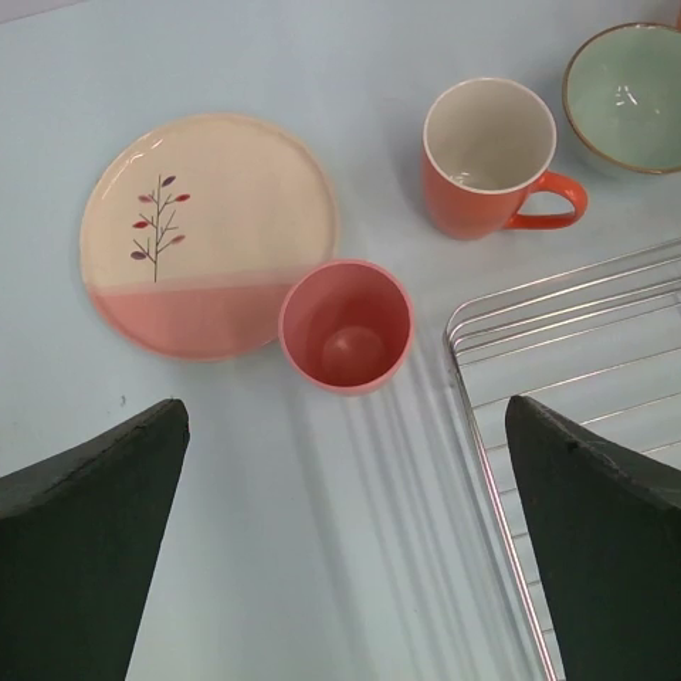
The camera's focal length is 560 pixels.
If the pink cup were pulled directly toward the orange mug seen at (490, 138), would it move to the right or left in the image?
Answer:
right
Someone who gets it right says the orange mug is on which side of the gripper in the camera view, right or left?
Answer:
right
If you swept your gaze across the photo from one side edge to the other, which edge, right or left, should you start from to reach the rack seen at (663, 346) as early as possible?
Answer:
right
Is the plate seen at (212, 213) less or more of a hazard to an arm working on the right side of the view than to one on the left?
Answer:
less
To slide the rack seen at (663, 346) away from the centre of the photo, which side of it should you push on, left or right?
Answer:
left
